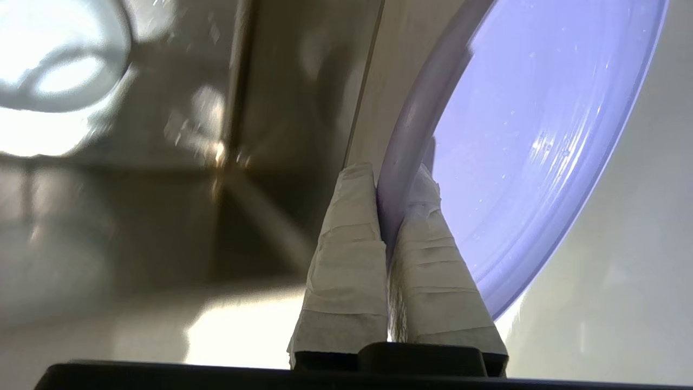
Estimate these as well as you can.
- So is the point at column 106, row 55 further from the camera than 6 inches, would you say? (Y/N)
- Y
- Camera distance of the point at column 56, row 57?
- approximately 11.8 inches
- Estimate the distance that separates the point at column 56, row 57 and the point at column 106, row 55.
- approximately 1.4 inches
